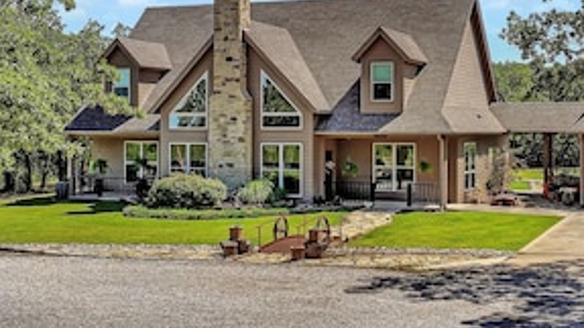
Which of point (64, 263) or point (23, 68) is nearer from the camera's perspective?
point (23, 68)

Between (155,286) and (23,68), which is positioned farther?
(155,286)

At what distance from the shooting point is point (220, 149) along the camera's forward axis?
3065cm

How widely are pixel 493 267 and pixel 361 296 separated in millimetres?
4114

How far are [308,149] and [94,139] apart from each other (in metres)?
11.2

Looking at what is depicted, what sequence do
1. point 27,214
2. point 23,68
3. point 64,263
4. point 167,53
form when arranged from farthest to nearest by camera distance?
point 167,53, point 27,214, point 64,263, point 23,68

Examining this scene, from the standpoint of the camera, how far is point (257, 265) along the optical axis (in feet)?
59.4

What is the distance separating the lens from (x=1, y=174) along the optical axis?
11550 mm

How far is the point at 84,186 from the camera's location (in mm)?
39664

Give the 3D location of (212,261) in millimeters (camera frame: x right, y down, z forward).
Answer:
(-1864, 2317, 18894)

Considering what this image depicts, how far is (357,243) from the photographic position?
69.3 ft

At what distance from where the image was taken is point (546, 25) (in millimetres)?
24189

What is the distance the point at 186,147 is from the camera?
105 ft

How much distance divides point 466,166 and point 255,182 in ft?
28.0

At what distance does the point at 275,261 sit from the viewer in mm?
18609

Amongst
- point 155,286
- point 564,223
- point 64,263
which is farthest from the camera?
point 564,223

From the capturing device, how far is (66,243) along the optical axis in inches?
881

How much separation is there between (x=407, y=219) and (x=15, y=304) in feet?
45.8

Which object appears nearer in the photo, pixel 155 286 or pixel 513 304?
pixel 513 304

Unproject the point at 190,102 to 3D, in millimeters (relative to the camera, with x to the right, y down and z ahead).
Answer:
(-4064, -2493, 31594)

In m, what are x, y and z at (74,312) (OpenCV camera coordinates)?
(-3.76, 2.57, 14.02)

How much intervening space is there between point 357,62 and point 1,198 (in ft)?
66.3

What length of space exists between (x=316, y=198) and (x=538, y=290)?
52.5 feet
